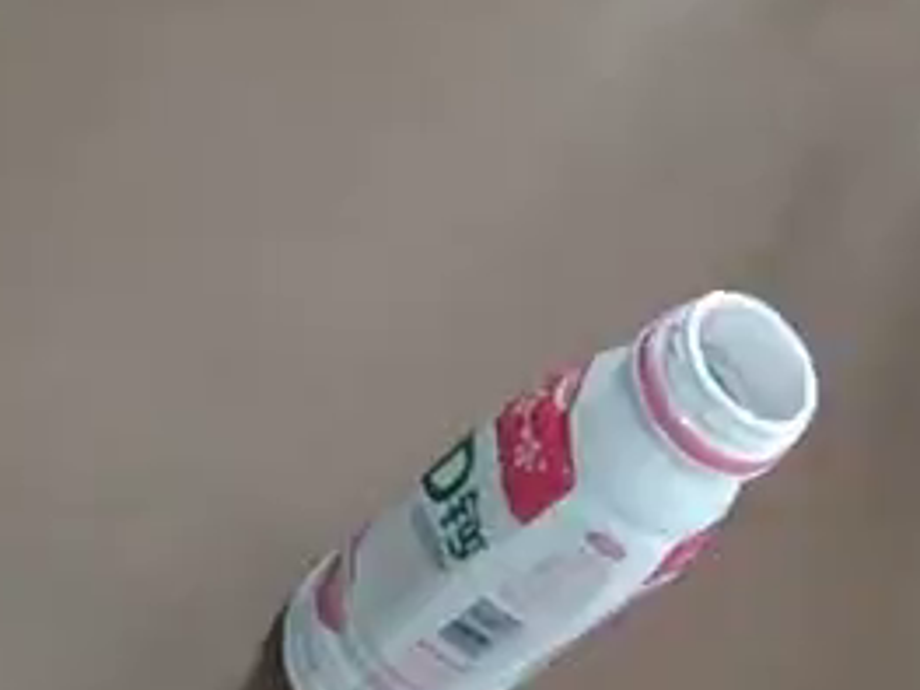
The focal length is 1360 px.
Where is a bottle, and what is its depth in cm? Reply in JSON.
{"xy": [582, 499], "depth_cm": 30.7}
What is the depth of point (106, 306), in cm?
45.0
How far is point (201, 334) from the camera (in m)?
0.463
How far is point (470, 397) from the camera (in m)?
0.510
